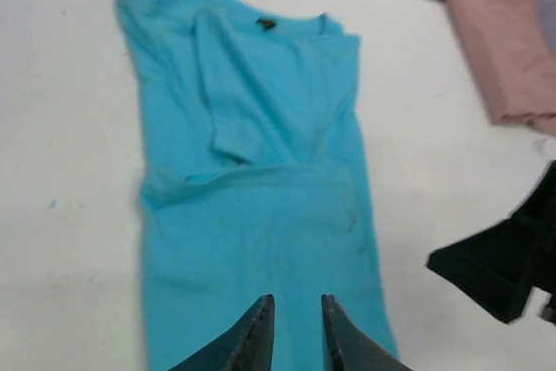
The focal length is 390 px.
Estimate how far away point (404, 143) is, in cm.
47.5
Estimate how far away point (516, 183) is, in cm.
55.2
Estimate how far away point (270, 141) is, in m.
0.377
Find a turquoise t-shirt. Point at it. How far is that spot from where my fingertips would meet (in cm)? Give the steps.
Where the fingertips would meet: pixel (298, 301), depth ≈ 14.8 cm
Turquoise t-shirt: pixel (254, 224), depth ≈ 33.9 cm
Forward = object depth − fingertip depth = 33.9 − 14.8 = 19.1 cm
Right of the fingertips ≈ -4.9 cm
Down from the fingertips ≈ -3.6 cm
Straight-line distance = √(forward² + right² + down²) = √(19.1² + (-4.9)² + (-3.6)²) = 20.0 cm
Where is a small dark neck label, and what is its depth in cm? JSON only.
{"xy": [265, 23], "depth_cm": 42.7}
